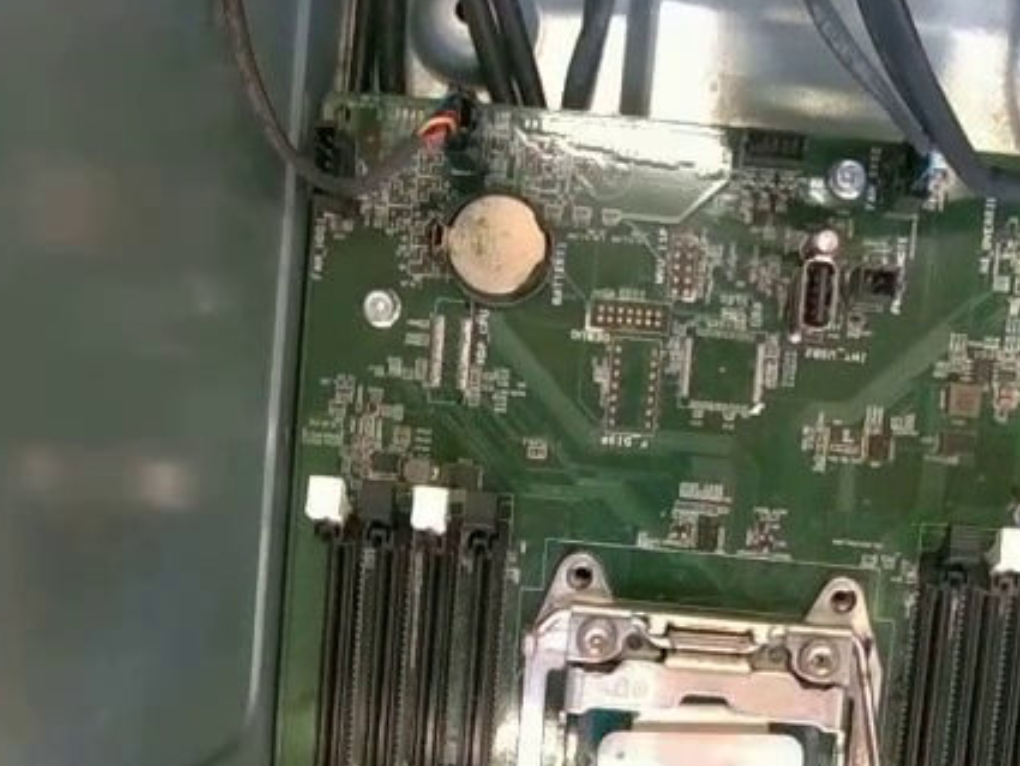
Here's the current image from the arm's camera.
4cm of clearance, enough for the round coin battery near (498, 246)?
Yes

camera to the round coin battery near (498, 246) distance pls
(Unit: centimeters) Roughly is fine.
Approx. 19cm

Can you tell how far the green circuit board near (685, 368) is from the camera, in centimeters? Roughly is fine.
Approx. 20cm

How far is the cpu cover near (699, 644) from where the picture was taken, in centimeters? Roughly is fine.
Approx. 20cm

